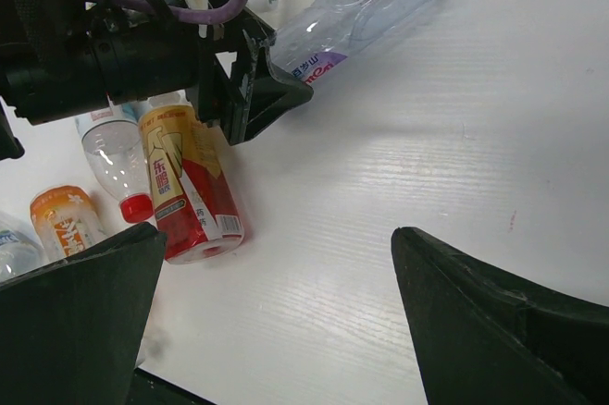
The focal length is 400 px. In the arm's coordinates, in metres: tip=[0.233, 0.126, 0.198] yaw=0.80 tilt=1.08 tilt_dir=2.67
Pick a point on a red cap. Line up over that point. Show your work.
Red cap: at (137, 205)
Going straight down, the gripper lands at: (396, 232)
Offset right in the picture ≈ -0.246 m
Offset up in the picture ≈ 0.026 m
Picture right, in the arm's axes = (cos(yaw), sin(yaw)) = (cos(0.80), sin(0.80)) = (0.697, 0.717)
Picture up, in the arm's axes = (-sin(yaw), cos(yaw)) = (-0.717, 0.697)
Move = offset right × picture right + offset up × picture up = -0.246 × (0.697, 0.717) + 0.026 × (-0.717, 0.697) = (-0.190, -0.158) m
Target = tip + move = (0.233, 0.126) + (-0.190, -0.158) = (0.043, -0.032) m
Distance to move = √((-0.190)² + (-0.158)²) = 0.247 m
Lined up already (within 0.02 m)? 0.247 ≥ 0.02, so no
